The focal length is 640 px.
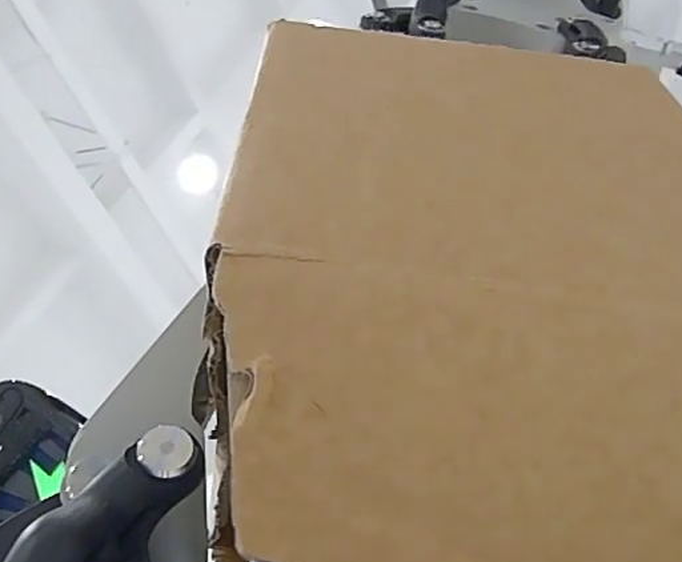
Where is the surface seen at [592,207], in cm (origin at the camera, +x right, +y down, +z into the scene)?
(3.5, -1.1, 9.7)

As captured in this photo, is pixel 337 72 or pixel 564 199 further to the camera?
pixel 337 72

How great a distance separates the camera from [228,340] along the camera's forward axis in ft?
0.242

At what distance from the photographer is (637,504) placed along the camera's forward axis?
68 millimetres

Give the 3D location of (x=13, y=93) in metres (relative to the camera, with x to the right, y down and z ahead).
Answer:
(-1.901, -1.061, 3.402)

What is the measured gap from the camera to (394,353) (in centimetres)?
7.5

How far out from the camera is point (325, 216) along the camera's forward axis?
8.8 cm

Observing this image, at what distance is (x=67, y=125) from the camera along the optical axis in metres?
3.735

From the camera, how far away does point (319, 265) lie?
8.2 centimetres

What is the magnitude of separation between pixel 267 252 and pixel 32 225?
410.1cm

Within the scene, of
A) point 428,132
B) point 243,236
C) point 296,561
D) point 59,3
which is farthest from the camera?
point 59,3

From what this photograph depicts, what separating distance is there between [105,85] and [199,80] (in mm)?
732

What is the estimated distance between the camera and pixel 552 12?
0.785ft

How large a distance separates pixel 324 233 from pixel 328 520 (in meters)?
0.038

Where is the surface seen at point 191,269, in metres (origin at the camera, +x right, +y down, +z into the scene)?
(-1.133, -0.064, 4.480)

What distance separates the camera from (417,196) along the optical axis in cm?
9.3

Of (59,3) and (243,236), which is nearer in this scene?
(243,236)

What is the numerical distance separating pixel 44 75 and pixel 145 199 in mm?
1002

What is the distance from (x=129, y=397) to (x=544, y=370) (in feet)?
0.200

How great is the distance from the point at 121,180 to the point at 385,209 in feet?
14.075

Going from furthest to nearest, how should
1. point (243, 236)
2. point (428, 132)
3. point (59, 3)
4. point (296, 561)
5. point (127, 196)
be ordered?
point (127, 196) > point (59, 3) > point (428, 132) > point (243, 236) > point (296, 561)

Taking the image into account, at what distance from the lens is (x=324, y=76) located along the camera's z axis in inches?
4.55

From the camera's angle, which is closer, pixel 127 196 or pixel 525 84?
pixel 525 84
